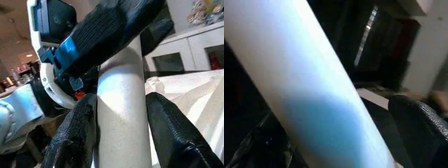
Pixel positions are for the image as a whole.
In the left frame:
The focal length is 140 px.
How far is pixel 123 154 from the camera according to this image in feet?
0.28

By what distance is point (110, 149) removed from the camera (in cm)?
8.9

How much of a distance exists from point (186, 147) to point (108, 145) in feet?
0.15

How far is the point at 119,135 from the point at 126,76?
4.5 centimetres

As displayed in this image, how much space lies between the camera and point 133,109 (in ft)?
0.32

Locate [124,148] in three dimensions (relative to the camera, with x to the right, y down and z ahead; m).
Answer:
(0.008, 0.041, 0.088)

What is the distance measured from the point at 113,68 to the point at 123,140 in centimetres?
5.6

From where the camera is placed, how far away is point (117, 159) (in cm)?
8.5

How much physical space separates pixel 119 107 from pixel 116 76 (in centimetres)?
2.5

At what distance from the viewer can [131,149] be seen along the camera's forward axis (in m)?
0.09

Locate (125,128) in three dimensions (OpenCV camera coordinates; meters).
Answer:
(0.009, 0.029, 0.091)

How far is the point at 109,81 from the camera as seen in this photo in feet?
0.36

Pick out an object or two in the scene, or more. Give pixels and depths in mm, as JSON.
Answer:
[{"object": "leg", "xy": [122, 115], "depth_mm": 95}]

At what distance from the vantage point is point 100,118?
0.321 feet

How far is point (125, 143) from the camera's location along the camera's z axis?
88 mm
